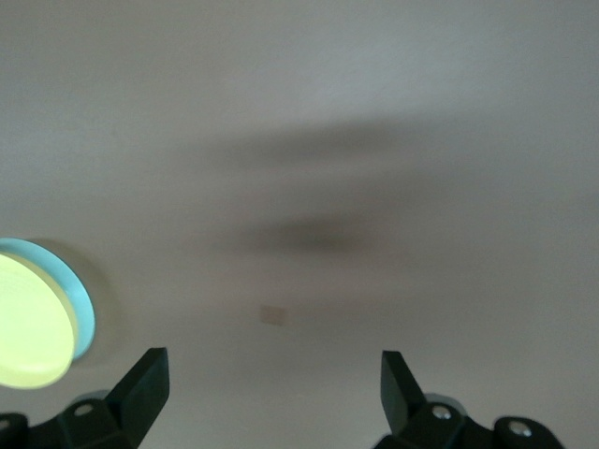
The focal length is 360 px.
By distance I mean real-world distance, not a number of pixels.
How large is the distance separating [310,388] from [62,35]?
47.0 cm

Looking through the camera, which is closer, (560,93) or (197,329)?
(560,93)

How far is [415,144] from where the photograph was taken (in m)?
0.342

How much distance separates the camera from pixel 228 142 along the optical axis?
0.367m

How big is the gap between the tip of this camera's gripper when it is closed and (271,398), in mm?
327

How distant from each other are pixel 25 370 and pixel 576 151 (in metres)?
0.650

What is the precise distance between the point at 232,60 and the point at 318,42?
0.083m

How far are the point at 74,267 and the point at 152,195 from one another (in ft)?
0.483

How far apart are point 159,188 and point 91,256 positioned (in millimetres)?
130

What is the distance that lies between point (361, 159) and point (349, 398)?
28.5 cm

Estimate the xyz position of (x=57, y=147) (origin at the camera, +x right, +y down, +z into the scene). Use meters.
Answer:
(-0.270, -0.087, 0.396)

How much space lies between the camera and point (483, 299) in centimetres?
37.5

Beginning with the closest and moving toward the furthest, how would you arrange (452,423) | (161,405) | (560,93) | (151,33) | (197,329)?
(452,423) → (161,405) → (560,93) → (151,33) → (197,329)

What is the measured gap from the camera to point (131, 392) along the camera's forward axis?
11.7 cm

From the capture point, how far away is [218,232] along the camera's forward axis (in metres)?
0.397

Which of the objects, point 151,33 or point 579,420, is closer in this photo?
point 151,33

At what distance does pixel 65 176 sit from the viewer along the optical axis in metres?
0.405

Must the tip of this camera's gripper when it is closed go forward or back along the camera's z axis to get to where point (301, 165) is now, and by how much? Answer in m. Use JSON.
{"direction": "forward", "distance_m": 0.199}

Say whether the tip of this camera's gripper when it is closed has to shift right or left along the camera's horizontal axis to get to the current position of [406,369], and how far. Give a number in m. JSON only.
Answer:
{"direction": "right", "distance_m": 0.049}

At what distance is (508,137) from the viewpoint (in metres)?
0.328

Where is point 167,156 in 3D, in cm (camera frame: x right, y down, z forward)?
(-14.2, -7.3, 38.1)

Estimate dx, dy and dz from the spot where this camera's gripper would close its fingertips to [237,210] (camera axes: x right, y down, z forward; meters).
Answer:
(-0.058, -0.076, 0.223)

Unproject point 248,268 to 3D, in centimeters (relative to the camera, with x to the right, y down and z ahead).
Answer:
(-6.0, 4.8, 40.4)

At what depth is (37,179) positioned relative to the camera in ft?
1.349

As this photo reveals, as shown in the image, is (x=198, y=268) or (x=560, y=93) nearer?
(x=560, y=93)

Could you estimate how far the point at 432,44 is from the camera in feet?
1.035

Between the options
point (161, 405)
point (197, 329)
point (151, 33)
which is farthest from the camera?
point (197, 329)
